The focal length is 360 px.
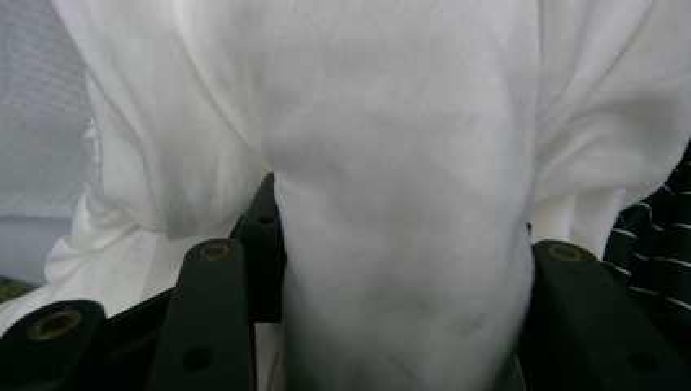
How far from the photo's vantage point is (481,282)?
0.07 meters

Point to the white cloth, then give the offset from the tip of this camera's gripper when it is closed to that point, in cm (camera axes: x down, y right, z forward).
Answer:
[400, 202], offset (-0.1, 0.1, -4.2)

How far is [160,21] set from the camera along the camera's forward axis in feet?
0.33

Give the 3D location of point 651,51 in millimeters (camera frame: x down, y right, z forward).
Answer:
(-37, 77, 89)

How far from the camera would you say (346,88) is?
0.07 metres

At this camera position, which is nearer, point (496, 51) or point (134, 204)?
point (496, 51)

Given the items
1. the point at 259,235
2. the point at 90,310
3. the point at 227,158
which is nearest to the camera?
the point at 90,310

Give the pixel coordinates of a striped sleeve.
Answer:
[652,235]

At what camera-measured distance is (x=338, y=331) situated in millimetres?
72

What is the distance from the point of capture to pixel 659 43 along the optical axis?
8.8 cm

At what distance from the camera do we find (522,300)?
2.68 inches

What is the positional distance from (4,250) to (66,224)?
50mm

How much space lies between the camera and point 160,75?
0.339 feet

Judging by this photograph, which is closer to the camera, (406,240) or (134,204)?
(406,240)

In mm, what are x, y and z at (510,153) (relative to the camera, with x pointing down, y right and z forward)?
(-8, 31, 67)

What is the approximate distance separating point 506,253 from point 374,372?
0.03m

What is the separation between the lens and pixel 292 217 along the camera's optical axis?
7.9cm

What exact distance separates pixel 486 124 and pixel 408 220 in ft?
0.08
